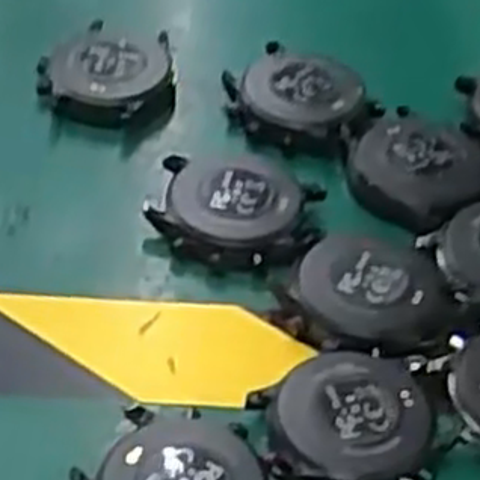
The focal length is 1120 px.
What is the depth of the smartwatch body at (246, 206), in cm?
35.1
